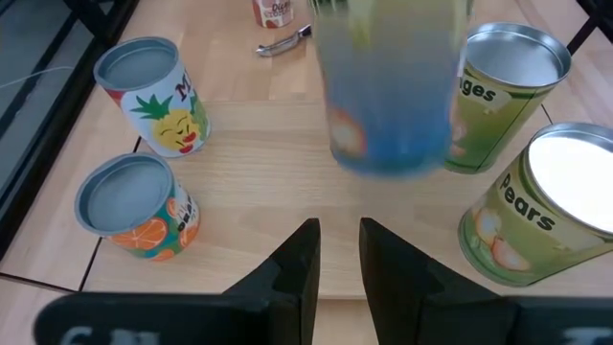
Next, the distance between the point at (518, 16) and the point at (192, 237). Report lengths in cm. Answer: Approx. 54.1 centimetres
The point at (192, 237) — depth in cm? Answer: Approx. 25.6 centimetres
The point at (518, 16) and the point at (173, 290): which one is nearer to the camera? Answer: The point at (173, 290)
